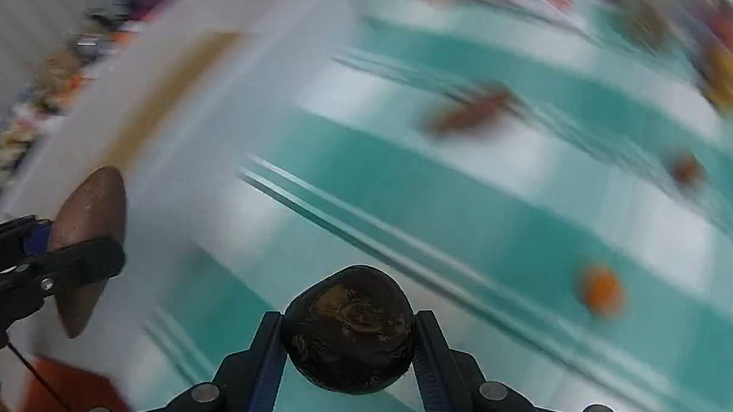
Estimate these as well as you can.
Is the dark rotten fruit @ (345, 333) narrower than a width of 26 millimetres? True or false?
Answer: false
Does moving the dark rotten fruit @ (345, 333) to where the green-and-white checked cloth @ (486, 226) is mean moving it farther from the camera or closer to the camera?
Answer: farther
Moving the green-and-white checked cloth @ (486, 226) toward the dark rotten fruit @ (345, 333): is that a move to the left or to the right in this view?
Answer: left
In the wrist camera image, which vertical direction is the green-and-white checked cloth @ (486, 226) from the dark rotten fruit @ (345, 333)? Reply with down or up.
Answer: up
